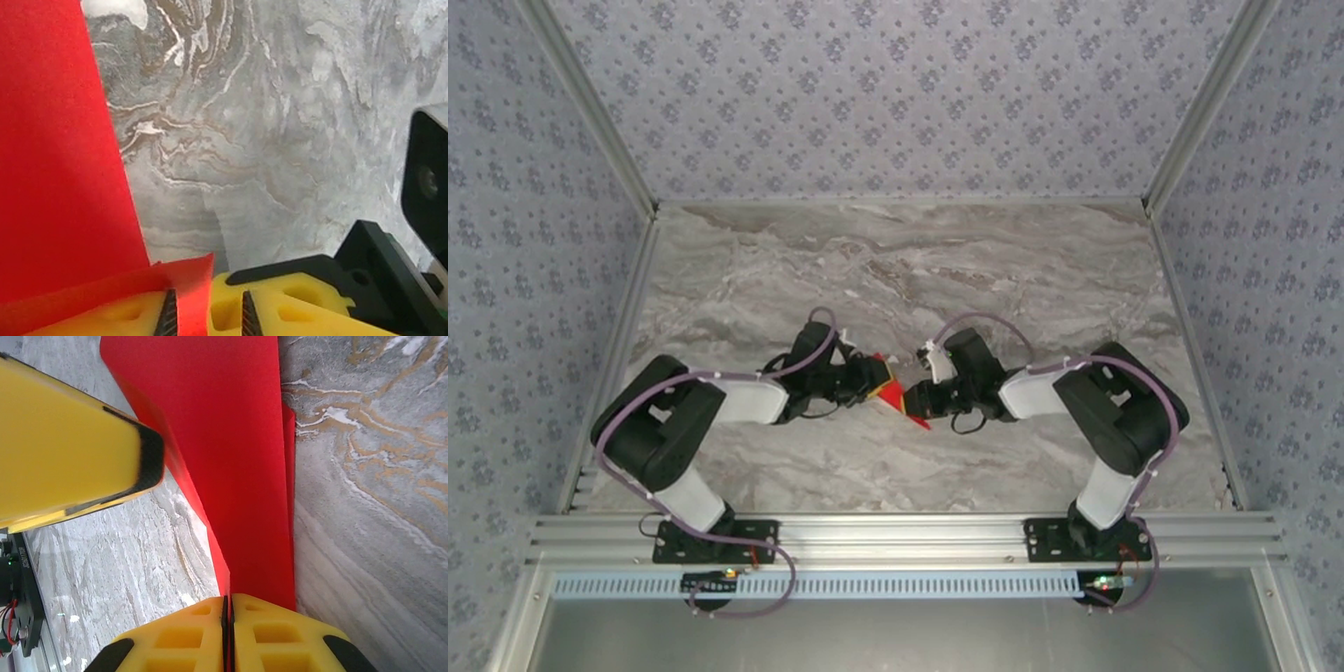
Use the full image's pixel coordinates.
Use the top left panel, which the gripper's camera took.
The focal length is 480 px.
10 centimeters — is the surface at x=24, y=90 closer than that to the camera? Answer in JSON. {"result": true}
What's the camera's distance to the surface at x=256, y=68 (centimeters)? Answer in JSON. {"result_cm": 16.9}
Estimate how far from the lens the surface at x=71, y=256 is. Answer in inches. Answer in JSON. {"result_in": 3.8}
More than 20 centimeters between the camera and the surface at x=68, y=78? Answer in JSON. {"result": false}
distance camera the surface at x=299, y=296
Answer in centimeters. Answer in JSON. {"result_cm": 15.4}
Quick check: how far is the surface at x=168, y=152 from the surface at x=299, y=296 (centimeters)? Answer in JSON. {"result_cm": 6.2}
